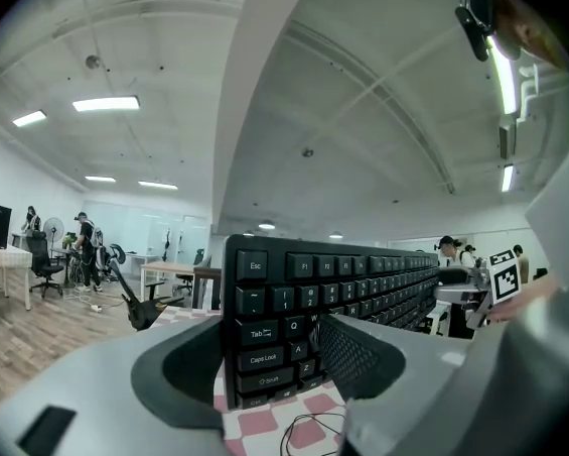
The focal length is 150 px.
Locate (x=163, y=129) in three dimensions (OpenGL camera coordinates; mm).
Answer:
(-2869, 2470, -2767)

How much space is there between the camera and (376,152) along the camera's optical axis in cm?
292.8

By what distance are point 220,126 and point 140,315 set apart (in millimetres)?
1892

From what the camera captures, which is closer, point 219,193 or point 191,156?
point 219,193

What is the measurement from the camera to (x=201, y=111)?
2527mm

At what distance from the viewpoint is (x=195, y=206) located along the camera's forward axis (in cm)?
529.0

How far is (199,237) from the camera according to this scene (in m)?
5.096

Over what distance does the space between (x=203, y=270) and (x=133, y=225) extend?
5454 mm

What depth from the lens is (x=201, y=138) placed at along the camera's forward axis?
330.3 cm

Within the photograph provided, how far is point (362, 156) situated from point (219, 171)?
9.705 ft

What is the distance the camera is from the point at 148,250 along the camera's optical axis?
13.249ft

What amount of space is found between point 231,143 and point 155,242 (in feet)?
16.387

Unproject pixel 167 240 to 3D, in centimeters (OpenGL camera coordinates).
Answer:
(-403.7, -38.6, -445.9)

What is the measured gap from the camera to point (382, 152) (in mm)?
2896

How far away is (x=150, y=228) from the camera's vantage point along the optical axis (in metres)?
4.251

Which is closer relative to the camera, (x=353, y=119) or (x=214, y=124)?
(x=353, y=119)

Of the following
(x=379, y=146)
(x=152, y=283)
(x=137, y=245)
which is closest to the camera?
(x=152, y=283)

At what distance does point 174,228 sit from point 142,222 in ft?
3.995

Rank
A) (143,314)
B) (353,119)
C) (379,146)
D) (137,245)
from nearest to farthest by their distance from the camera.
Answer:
(143,314), (353,119), (379,146), (137,245)

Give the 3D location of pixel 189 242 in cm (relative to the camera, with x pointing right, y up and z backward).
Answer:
(-336.8, -48.9, -486.6)

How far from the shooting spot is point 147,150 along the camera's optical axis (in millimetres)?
3325

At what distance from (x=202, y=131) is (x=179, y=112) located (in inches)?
28.08
